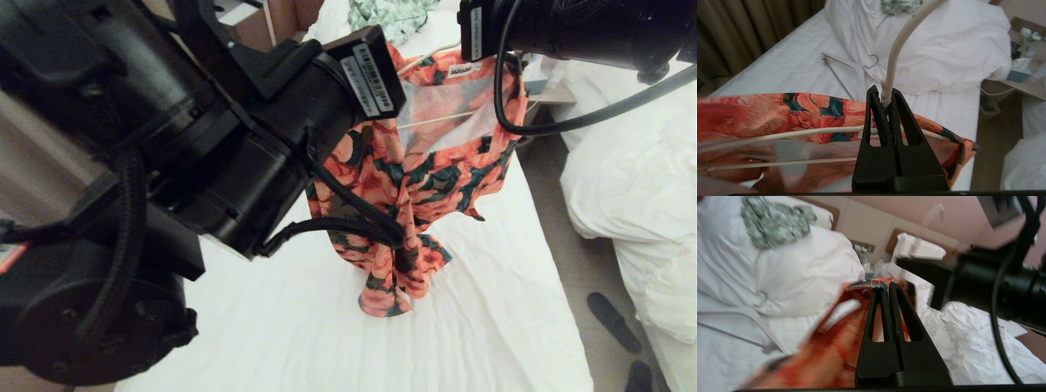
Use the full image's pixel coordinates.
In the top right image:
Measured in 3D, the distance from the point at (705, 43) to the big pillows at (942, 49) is 5.3 ft.
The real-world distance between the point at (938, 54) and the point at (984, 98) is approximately 2.8 ft.
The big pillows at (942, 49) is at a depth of 2.7 ft.
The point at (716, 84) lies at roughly 4.7 ft from the camera.
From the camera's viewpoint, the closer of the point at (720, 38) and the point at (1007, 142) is the point at (720, 38).
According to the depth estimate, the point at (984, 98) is 4.7 ft from the camera.
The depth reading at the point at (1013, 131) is 5.1 ft.
